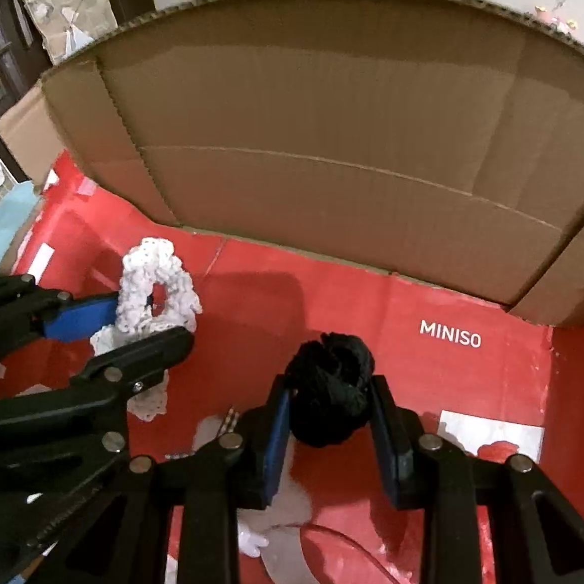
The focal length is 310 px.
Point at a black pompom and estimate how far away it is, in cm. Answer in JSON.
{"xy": [329, 373], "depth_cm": 10.4}
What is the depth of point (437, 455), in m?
0.070
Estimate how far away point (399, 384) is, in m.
0.142
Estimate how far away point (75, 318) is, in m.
0.098
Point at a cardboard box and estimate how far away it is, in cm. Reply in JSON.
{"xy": [418, 131], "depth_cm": 8.6}
